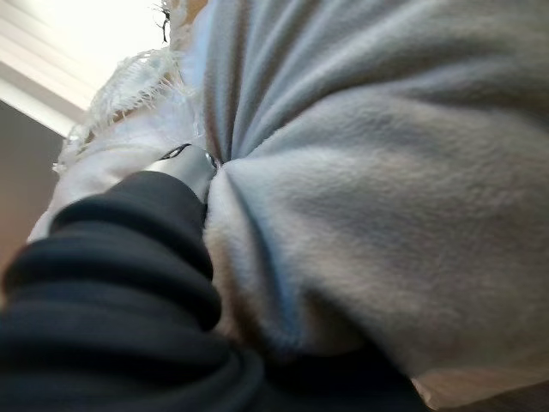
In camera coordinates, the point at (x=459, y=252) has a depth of 0.057 metres.
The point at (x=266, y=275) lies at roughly 0.067 metres from the camera.
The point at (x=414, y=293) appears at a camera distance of 0.060 metres.
